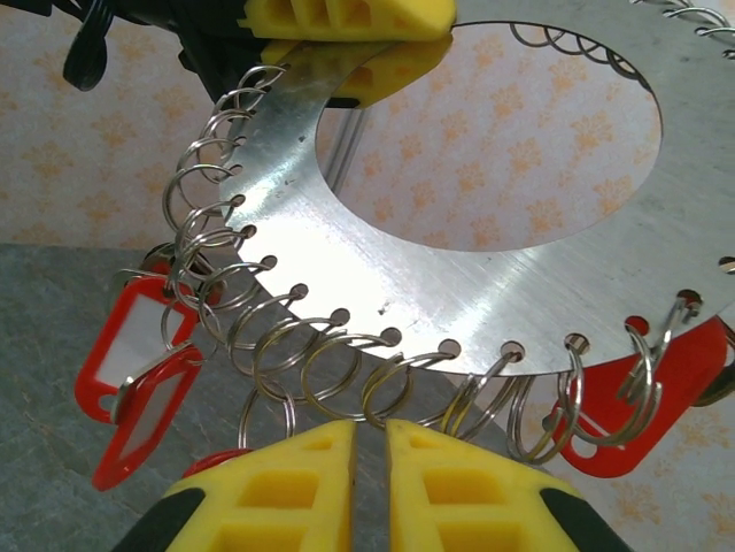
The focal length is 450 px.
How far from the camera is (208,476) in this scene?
0.222 ft

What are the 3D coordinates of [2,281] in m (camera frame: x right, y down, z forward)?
(-0.421, 0.010, 0.507)

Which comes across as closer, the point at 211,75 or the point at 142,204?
the point at 211,75

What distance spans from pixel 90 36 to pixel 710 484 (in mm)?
663

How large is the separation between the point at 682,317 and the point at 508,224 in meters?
0.611

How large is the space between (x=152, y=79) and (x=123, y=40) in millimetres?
58

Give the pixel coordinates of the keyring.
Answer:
(459, 270)

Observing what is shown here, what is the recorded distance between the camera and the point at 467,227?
0.718 m

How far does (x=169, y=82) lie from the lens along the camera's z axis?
65.5cm

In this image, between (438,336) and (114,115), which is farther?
(114,115)

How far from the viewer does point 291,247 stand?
0.105m

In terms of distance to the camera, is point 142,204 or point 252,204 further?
point 142,204

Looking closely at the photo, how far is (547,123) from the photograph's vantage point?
0.634 meters

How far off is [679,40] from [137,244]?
31.24 inches

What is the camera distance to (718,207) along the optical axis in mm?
92

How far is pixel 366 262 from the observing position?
0.324 ft

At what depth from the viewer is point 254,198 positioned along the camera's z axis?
11.5 cm

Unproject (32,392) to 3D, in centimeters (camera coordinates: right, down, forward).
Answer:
(-30.2, 10.7, 39.5)
